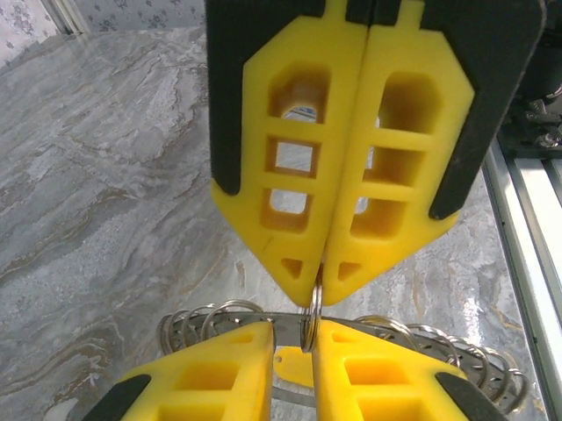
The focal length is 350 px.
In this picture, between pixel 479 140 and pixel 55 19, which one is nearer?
pixel 479 140

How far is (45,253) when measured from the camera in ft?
1.02

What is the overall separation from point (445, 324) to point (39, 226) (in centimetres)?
36.7

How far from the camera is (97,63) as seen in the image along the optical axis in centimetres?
54.9

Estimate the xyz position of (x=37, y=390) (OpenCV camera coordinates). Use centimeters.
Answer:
(-16.9, 12.3, 23.3)

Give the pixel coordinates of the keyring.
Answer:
(211, 314)

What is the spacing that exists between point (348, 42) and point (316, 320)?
0.202 ft

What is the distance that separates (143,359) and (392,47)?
0.826 ft

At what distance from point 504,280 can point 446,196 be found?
0.22 m

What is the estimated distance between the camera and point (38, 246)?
0.32m

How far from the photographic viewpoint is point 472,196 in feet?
0.96

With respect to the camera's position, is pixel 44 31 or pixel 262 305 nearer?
pixel 262 305

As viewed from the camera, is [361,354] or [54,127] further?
[54,127]

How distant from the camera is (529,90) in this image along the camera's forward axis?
0.34 metres

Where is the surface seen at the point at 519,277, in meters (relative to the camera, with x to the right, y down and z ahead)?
(0.166, 0.047, 0.242)

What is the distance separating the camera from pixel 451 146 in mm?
63

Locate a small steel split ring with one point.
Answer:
(313, 314)

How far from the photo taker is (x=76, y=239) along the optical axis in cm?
31.5

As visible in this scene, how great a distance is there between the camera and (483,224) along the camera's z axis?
0.27 meters
